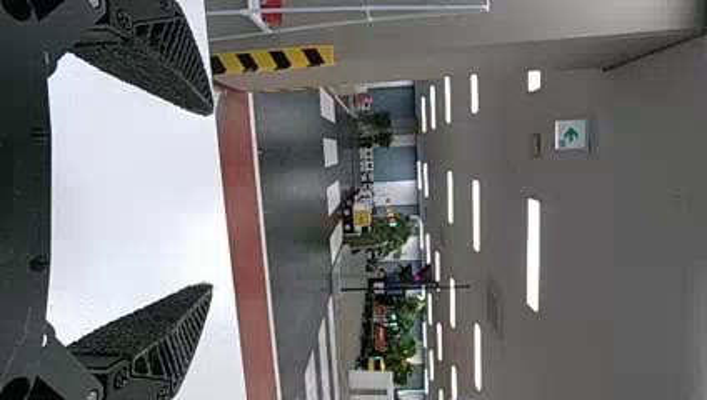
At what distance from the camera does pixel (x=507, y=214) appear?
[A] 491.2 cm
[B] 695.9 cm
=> A
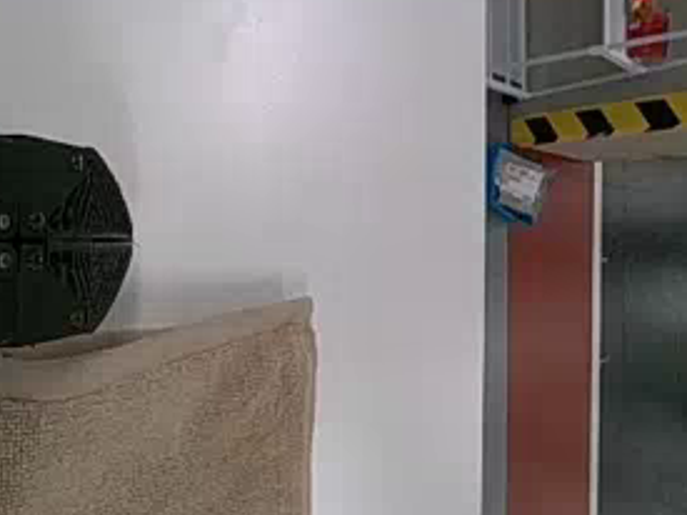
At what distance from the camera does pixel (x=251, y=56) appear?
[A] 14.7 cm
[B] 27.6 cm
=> B
